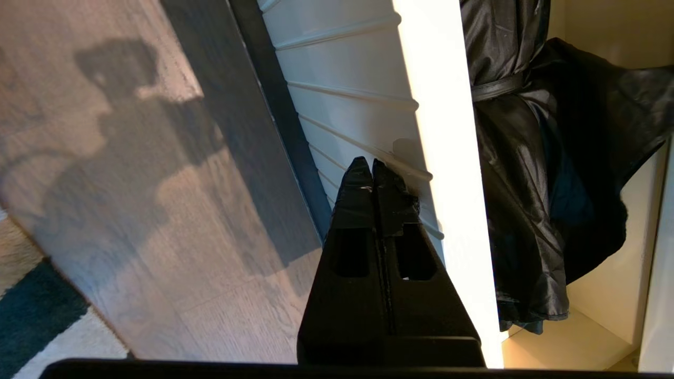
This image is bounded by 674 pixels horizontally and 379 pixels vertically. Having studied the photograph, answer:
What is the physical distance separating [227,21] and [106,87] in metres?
0.166

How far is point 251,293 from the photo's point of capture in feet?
1.849

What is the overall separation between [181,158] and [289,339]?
1.234 feet

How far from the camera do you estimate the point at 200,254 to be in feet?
1.676

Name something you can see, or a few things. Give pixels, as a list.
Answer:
- umbrella (516, 183)

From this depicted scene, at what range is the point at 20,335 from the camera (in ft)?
1.472

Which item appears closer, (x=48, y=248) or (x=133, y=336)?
(x=48, y=248)

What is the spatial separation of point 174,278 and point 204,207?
0.120 metres

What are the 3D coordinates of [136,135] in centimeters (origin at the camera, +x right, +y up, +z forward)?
(-25.6, 7.2, 43.2)

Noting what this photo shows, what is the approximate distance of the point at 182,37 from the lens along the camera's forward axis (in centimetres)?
41.7

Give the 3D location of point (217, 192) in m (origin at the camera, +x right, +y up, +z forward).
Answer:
(-0.174, -0.002, 0.492)

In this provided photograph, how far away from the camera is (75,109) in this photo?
15.76 inches

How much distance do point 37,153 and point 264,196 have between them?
27.6 centimetres

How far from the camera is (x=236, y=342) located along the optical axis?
582 mm

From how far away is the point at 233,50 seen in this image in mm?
442

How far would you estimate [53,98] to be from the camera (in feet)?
1.280

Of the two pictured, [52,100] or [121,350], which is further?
[121,350]
